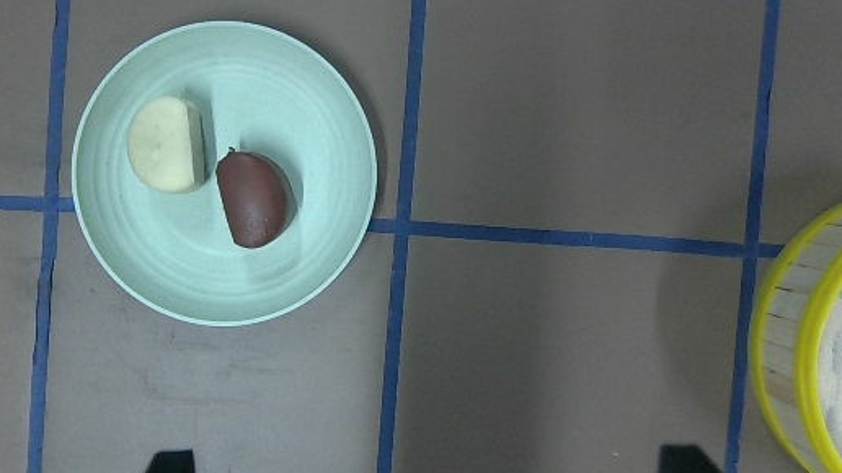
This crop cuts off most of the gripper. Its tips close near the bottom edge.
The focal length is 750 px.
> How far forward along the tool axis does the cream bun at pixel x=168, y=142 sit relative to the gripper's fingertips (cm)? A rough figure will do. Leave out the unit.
33
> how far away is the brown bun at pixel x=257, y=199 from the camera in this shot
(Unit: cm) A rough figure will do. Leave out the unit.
48
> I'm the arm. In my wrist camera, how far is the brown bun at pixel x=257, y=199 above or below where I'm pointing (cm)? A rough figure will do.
up 2
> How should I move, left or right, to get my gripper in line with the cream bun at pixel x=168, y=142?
left
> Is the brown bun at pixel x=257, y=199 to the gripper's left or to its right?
left
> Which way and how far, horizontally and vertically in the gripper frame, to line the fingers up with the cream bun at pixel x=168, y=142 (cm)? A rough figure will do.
left 14, up 6
